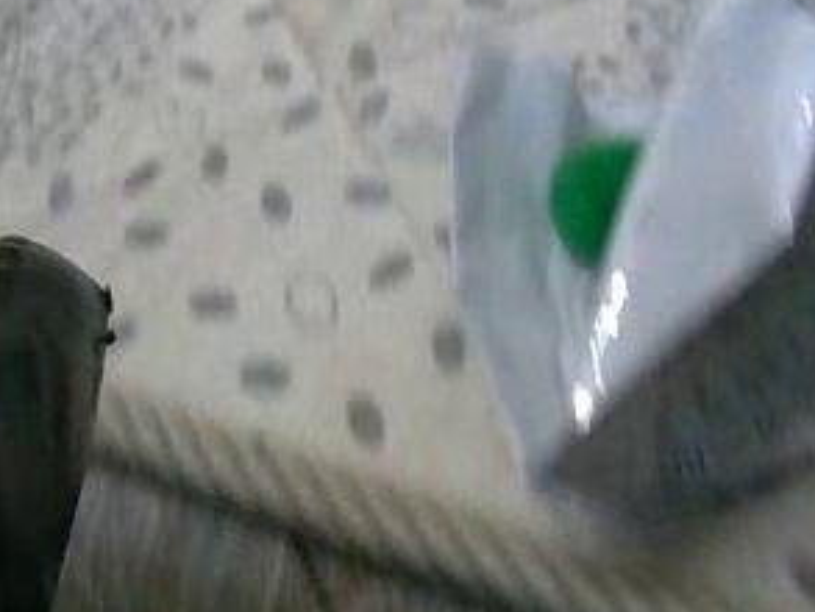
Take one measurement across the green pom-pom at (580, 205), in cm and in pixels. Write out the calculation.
True span ≈ 1.9 cm
Endpoints: (565, 249), (605, 139)
Span in pixels = sqrt((605 - 565)^2 + (249 - 139)^2) = 117 px
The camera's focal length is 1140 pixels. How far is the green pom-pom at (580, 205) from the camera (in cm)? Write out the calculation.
Depth = focal length * true span / span in pixels = 1140 * 1.9 / 117 = 18.5 cm
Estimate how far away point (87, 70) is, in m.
0.236
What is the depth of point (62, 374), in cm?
8.7
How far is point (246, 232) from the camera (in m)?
0.199
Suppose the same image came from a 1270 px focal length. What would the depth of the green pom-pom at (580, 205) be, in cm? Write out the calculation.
Depth = focal length * true span / span in pixels = 1270 * 1.9 / 117 = 20.6 cm
